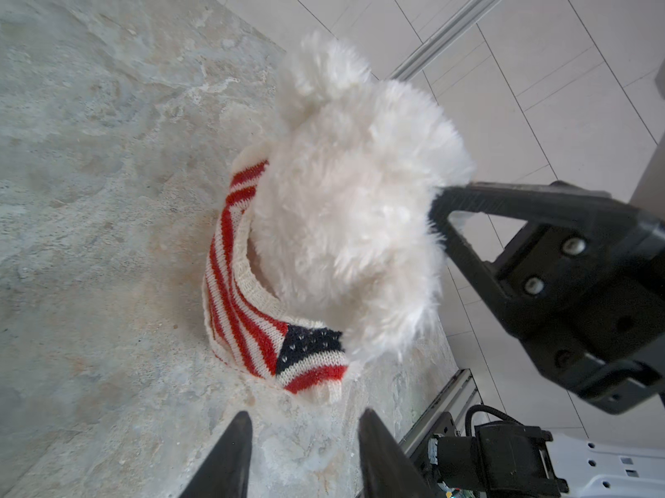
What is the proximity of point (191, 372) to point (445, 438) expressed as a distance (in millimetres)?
404

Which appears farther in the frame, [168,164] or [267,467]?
[168,164]

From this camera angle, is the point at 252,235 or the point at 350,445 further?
the point at 350,445

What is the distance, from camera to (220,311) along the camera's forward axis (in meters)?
0.167

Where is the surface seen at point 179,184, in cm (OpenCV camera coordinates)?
(-16.2, -6.4, 28.1)

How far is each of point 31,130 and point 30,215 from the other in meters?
0.070

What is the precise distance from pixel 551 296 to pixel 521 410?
0.702 metres

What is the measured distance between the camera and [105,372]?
0.177m

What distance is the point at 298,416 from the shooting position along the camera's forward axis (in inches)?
11.24

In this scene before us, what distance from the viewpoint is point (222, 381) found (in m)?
0.238

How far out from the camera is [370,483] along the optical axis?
72mm

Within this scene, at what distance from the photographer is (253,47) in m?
0.507

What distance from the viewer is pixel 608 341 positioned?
0.118 m

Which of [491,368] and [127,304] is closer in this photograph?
[127,304]

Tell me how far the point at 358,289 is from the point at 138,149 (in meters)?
0.270

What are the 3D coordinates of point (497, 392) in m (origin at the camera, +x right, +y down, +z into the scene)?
(0.385, 0.319, 0.685)

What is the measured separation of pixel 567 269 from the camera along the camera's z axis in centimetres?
12.6
